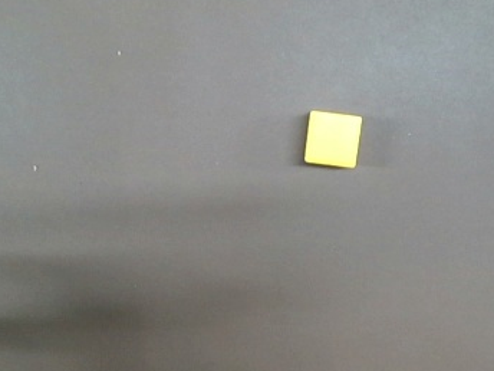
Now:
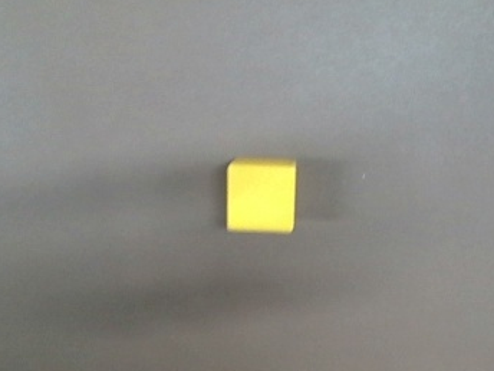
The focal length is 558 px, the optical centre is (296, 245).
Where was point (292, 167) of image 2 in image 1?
[359, 118]
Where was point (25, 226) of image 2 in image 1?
[138, 151]
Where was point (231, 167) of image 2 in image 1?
[313, 113]
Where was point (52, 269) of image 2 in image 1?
[155, 188]
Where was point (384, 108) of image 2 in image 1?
[430, 81]
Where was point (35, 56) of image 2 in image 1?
[165, 17]
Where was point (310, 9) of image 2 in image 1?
[381, 0]
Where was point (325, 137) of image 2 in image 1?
[382, 100]
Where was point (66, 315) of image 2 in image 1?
[161, 227]
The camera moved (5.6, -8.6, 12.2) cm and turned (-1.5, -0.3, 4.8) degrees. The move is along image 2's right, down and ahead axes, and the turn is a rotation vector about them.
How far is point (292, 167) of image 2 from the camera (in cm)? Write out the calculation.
In image 1: (359, 118)
Lens distortion: small
With the camera's turn undone = (359, 118) rotated by (1.5, 0.3, -4.8) degrees = (351, 97)
Parallax in y = 97 - 167 = -70 px
Pixels from centre = 97 - 245 = -148 px
Depth = (focal length * move down - pixels from centre * move ahead) / parallax = (558 * (-8.6) - (-148) * 12.2) / (-70) = (-4798.8 - (-1805.6)) / (-70) = -2993.2 / (-70) = 42.8 cm
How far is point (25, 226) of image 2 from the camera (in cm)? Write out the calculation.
In image 1: (138, 151)
Lens distortion: small
With the camera's turn undone = (138, 151) rotated by (1.5, 0.3, -4.8) degrees = (133, 150)
Parallax in x = 133 - 25 = 108 px
Pixels from centre = 133 - 296 = -163 px
Depth = (focal length * move right - pixels from centre * move ahead) / parallax = (558 * 5.6 - (-163) * 12.2) / 108 = (3124.8 - (-1988.6)) / 108 = 5113.4 / 108 = 47.3 cm
